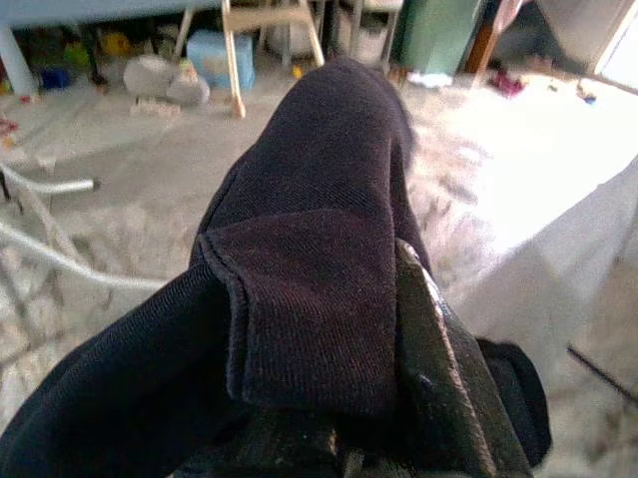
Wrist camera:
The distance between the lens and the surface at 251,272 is 6.2 cm.
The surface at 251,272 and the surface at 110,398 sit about 3.3 cm from each other.
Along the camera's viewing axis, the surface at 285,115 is 12.4 cm out.
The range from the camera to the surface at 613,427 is 91.4 cm.
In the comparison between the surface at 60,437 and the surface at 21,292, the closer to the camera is the surface at 60,437.
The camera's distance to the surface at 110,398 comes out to 6.8 cm.
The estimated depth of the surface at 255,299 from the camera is 5.8 cm.
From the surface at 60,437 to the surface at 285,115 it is 9.6 cm.
